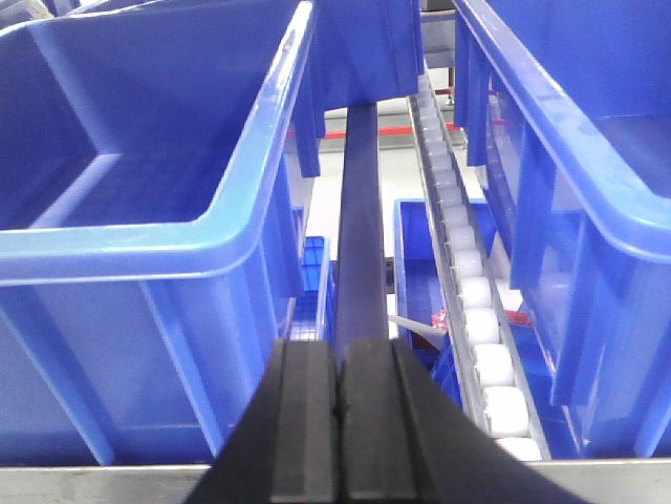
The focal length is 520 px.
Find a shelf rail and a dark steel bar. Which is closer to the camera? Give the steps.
Shelf rail: pixel (94, 483), depth: about 28.3 cm
Dark steel bar: pixel (362, 232), depth: about 44.8 cm
Compare the depths: 28.3 < 44.8
Closer to the camera: shelf rail
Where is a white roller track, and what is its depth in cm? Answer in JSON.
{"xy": [471, 303], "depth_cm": 40.4}
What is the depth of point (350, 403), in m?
0.091
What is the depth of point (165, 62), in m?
0.600
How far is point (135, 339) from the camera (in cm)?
23.4
